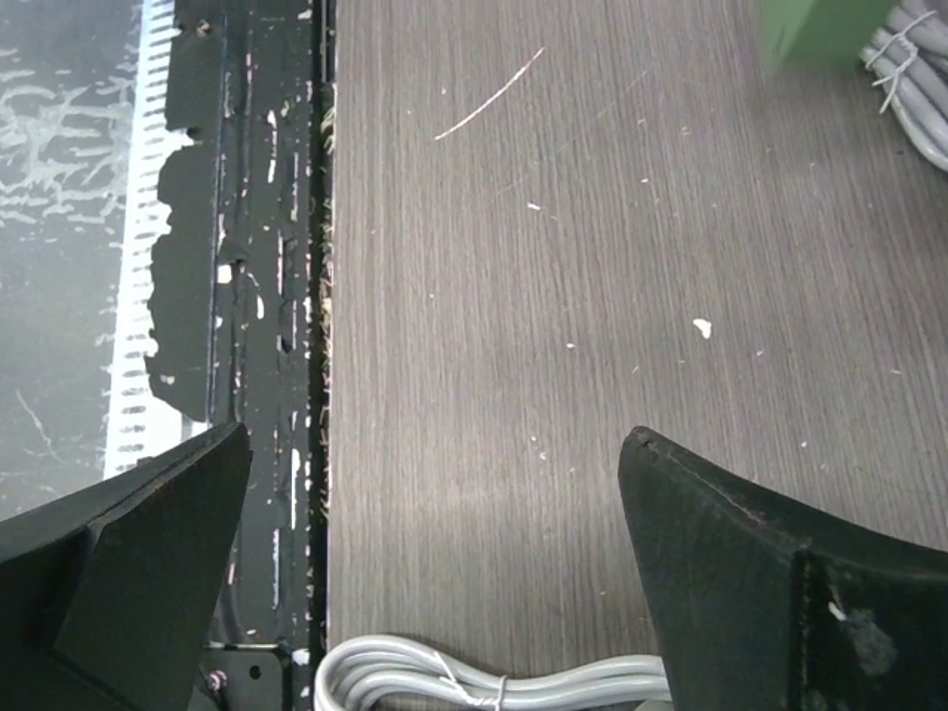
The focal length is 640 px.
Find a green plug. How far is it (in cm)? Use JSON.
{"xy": [796, 33], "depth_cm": 30.4}
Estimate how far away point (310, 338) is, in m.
0.35
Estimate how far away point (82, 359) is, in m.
0.38
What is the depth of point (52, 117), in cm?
43.7
